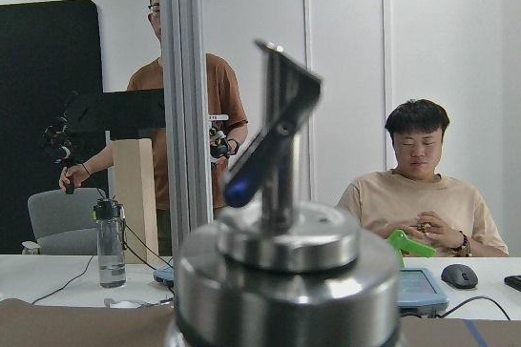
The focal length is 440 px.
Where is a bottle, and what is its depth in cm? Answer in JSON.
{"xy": [107, 210], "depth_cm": 117.5}
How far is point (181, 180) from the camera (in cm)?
68.1
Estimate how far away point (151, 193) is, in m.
1.44
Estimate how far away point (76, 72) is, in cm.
273.9
